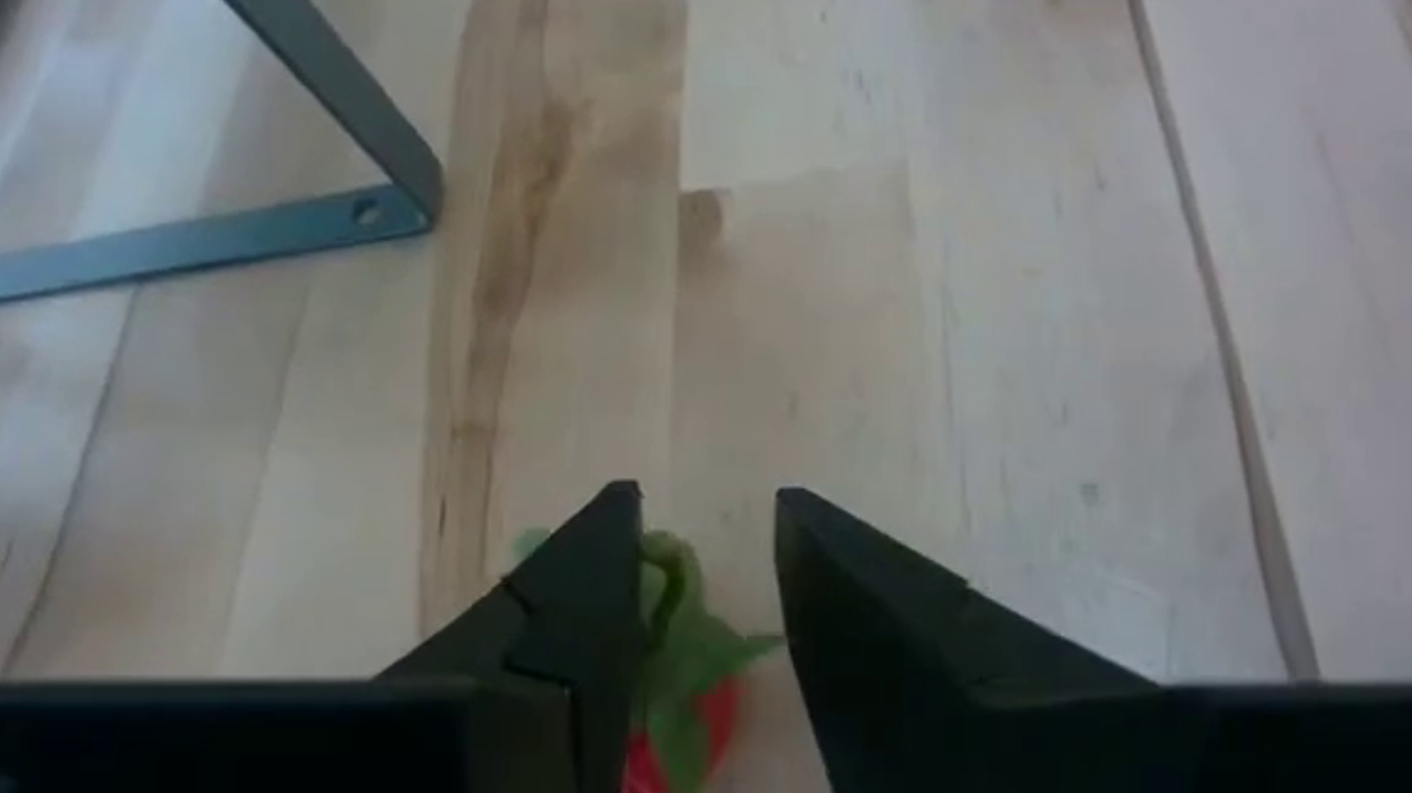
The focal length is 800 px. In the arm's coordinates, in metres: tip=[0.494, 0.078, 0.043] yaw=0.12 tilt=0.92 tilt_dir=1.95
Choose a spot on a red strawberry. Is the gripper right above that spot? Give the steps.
Red strawberry: at (678, 727)
Spot straight below the gripper: (743, 562)
Gap right in the picture ≈ -0.010 m
Gap up in the picture ≈ -0.025 m
Picture right, in the arm's axes = (cos(yaw), sin(yaw)) = (cos(0.12), sin(0.12)) = (0.993, 0.120)
Picture up, in the arm's axes = (-sin(yaw), cos(yaw)) = (-0.120, 0.993)
Move = gap right × picture right + gap up × picture up = -0.010 × (0.993, 0.120) + (-0.025) × (-0.120, 0.993) = (-0.007, -0.026) m
New position = tip + move = (0.494, 0.078) + (-0.007, -0.026) = (0.487, 0.052) m
Length of the move = √((-0.007)² + (-0.026)²) = 0.027 m
Lined up (within 0.02 m)? 0.027 ≥ 0.02, so no
